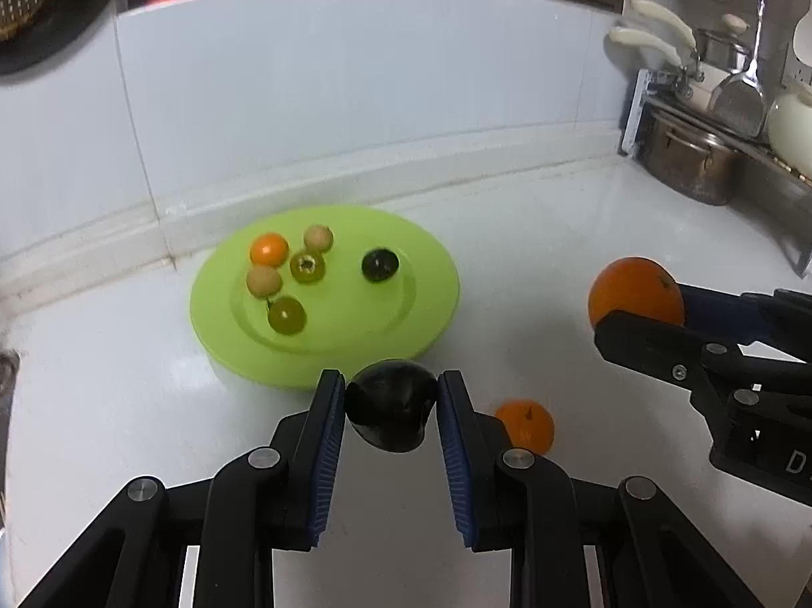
Operator: Of the larger orange at (634, 284) or the dark fruit at (389, 398), which one would someone be wrong to call the one on the right in this photo?
Robot: the dark fruit
Operator: If the dark fruit at (389, 398) were slid straight toward the larger orange at (634, 284), would it move left or right across the image?
Robot: right
Operator: Suppose the image is mirrored top-to-bottom; is the larger orange at (634, 284) then positioned higher in it than the dark fruit at (389, 398)?
Robot: no
